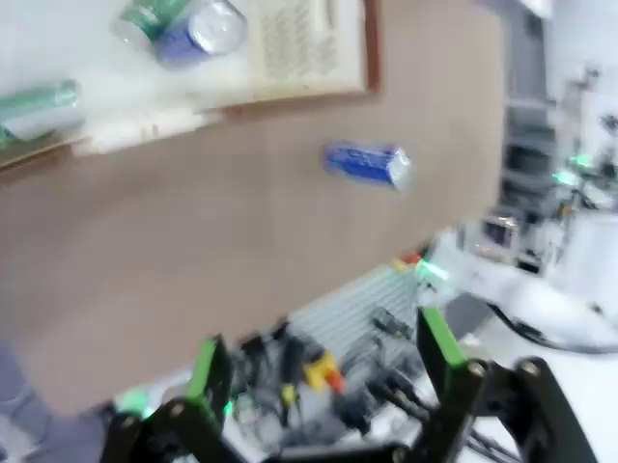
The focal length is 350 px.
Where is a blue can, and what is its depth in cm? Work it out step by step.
Pixel: (368, 165)
Edges: (363, 180), (371, 147)
Apparent span = √((371 - 363)² + (180 - 147)²) = 34 px
Physical span ≈ 4.7 cm
Distance from the camera = focal length · physical span / apparent span = 350 · 4.7 / 34 = 48.4 cm
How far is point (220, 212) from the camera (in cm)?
44.8
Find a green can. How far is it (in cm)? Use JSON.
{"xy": [153, 14], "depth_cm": 29.6}
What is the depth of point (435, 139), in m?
0.693
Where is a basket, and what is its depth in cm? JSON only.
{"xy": [370, 48], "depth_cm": 26.4}
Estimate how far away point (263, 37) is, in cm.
36.5
